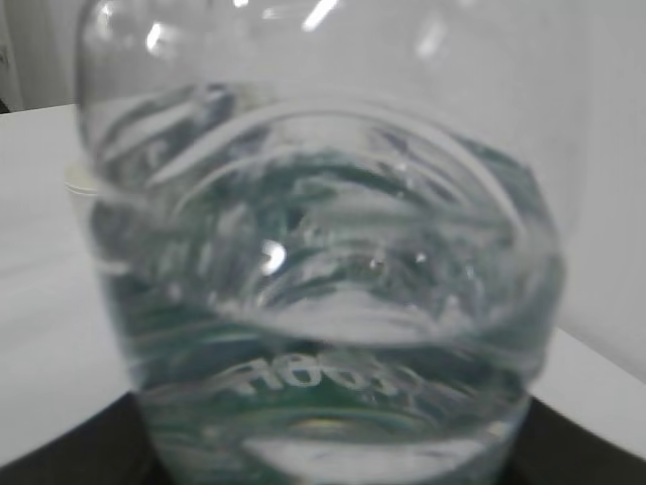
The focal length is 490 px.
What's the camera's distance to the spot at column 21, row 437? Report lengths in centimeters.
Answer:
Maybe 33.8 centimeters.
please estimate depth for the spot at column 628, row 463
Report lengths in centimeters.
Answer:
Somewhere near 6.2 centimeters.
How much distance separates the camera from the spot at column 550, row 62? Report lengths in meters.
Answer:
The spot at column 550, row 62 sits about 0.406 meters away.
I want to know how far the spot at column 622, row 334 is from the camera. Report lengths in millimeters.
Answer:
The depth is 463 millimeters.
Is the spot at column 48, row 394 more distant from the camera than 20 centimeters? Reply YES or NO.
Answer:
YES
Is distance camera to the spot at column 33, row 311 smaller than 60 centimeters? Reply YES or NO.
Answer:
YES
